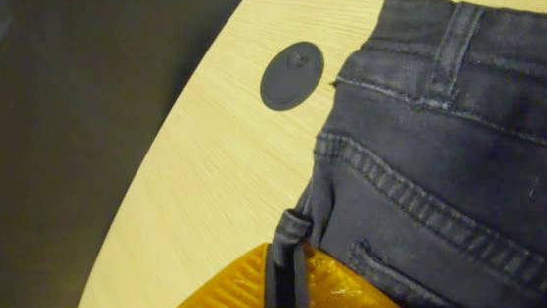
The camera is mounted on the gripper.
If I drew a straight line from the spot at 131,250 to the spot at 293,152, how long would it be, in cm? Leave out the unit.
24.0
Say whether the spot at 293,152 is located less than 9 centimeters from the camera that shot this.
no
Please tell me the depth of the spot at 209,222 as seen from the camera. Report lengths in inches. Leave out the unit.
9.2
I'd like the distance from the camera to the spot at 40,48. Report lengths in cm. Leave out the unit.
20.4
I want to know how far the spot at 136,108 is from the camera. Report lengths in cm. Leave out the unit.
30.5
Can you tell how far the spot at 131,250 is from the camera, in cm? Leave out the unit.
31.3
